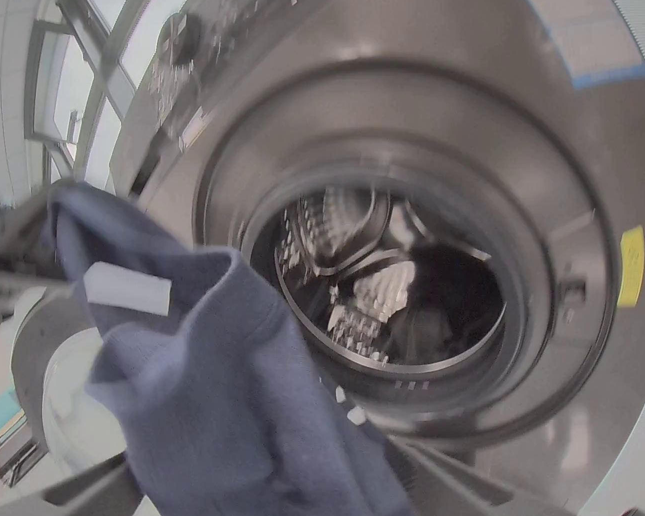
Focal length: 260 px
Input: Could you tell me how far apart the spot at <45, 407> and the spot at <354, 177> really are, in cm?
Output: ~53.1 centimeters.
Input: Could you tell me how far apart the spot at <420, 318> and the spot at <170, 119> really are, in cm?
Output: ~42.1 centimeters.
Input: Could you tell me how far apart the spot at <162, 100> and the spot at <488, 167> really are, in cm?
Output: ~29.8 centimeters.
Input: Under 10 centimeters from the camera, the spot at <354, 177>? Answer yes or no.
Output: No.
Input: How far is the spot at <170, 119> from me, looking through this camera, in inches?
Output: ~9.2 inches.
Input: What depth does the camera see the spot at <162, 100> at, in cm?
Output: ~22.5 centimeters.
